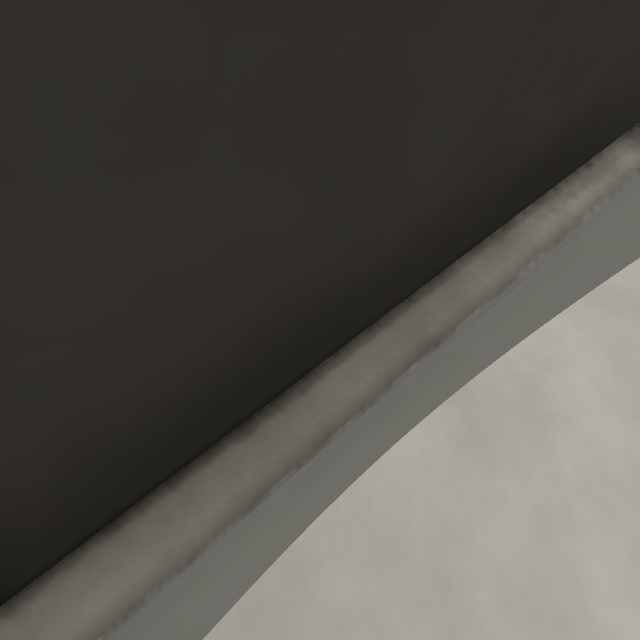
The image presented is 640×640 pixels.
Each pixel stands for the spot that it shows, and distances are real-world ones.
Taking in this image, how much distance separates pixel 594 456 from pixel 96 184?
941 millimetres

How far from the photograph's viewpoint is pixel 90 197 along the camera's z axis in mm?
121

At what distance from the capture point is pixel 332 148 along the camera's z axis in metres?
0.190

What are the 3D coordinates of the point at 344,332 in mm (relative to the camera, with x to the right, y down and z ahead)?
(56, 29, 599)

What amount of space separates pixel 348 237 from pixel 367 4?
176mm

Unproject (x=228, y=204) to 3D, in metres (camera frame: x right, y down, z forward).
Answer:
(-0.059, -0.075, 0.169)

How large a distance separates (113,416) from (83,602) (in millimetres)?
514

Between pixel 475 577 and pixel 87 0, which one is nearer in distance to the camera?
pixel 87 0

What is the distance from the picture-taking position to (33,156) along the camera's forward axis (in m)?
0.101

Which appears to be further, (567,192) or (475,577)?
(567,192)

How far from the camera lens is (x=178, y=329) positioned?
8.96 inches

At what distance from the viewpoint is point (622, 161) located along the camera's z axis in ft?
3.545

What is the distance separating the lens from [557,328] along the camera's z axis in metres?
0.734

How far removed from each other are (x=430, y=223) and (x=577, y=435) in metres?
0.626

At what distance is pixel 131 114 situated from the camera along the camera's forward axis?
110 millimetres

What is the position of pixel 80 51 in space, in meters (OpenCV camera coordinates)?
(-0.082, -0.092, 0.090)

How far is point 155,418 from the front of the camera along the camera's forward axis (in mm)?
321

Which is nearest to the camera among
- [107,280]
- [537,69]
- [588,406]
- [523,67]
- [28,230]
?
[28,230]

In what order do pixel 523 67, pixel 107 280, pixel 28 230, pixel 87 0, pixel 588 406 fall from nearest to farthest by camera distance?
pixel 87 0
pixel 28 230
pixel 107 280
pixel 523 67
pixel 588 406

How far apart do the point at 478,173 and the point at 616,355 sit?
702 millimetres

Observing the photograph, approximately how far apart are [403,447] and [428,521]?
140mm

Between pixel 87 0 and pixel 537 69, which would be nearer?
pixel 87 0

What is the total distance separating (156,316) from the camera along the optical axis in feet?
0.658
